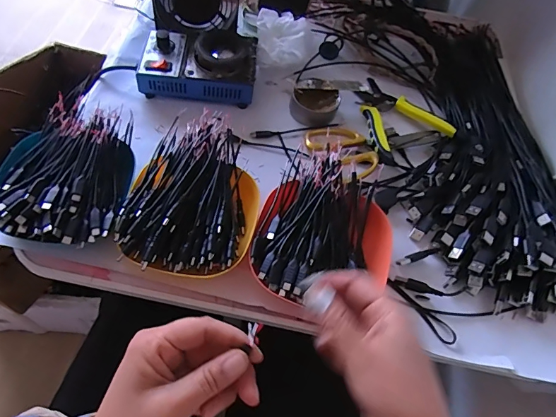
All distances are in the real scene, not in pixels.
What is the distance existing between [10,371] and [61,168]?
643 mm

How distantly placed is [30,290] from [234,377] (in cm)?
47.3

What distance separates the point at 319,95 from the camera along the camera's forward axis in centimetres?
54.0

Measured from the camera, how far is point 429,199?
46.9 centimetres

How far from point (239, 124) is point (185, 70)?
9.7 centimetres

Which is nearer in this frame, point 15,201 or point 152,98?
point 15,201

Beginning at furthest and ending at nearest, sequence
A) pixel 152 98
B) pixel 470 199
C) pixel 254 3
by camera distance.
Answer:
1. pixel 254 3
2. pixel 152 98
3. pixel 470 199

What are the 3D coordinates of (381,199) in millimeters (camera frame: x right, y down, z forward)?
(120, -10, 474)

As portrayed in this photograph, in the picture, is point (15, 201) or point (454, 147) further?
point (454, 147)

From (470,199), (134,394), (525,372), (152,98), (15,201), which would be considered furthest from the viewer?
(152,98)

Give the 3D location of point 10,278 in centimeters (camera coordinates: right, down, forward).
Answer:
(-37.9, 10.0, 52.8)

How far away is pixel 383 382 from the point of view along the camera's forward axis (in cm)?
26.4

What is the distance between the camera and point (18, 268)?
0.532 metres

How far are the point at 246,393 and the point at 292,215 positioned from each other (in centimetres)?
19.3

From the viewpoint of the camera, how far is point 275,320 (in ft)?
1.298

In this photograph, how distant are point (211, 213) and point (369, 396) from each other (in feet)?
0.710

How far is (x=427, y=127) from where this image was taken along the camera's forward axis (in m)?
0.543

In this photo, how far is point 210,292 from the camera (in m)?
0.392

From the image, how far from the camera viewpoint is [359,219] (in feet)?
1.399

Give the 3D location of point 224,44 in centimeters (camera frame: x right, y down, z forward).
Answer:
(-7.0, -21.0, 50.4)

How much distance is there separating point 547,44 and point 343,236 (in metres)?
0.433

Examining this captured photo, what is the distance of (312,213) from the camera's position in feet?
1.330

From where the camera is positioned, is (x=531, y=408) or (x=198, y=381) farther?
(x=531, y=408)
